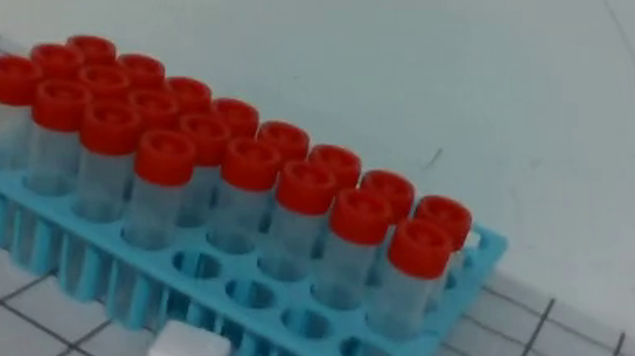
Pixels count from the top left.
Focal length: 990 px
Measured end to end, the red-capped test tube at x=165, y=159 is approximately 59mm.
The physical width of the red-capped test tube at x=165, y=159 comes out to 23mm.
